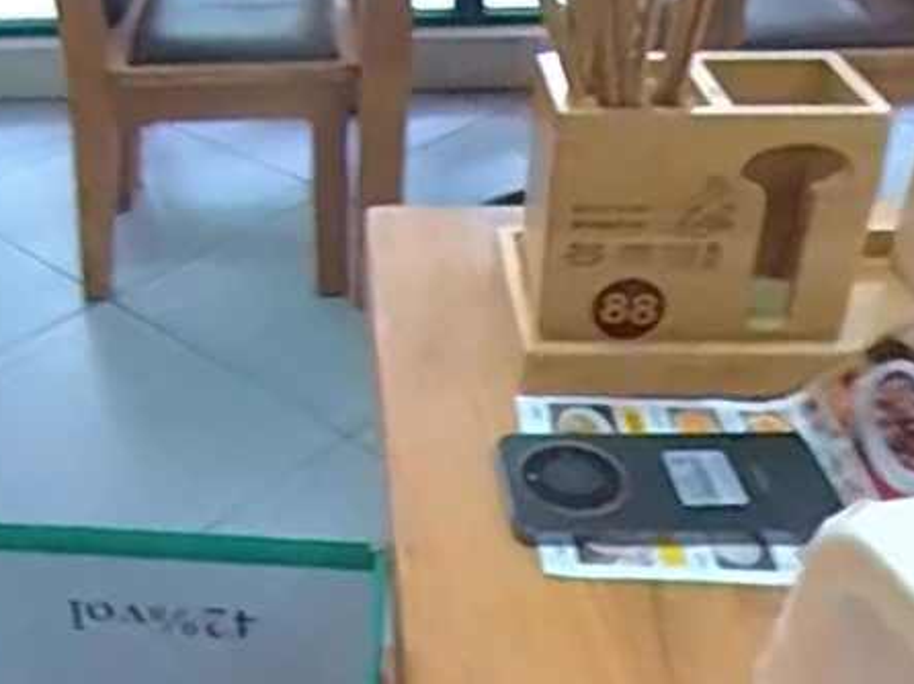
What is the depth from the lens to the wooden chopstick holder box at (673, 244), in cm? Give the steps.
Edges: (504, 276), (893, 276)
Real size across the line of sight ≈ 21.3 cm
Apparent size = 893 - 504 = 389 px
Focal length ≈ 1210 px
Depth = focal length * real size / apparent size = 1210 * 21.3 / 389 = 66.3 cm
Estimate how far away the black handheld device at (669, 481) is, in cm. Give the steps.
Edges: (504, 487), (834, 489)
Real size across the line of sight ≈ 16.2 cm
Apparent size = sqrt((834 - 504)^2 + (489 - 487)^2) = 330 px
Depth = focal length * real size / apparent size = 1210 * 16.2 / 330 = 59.4 cm
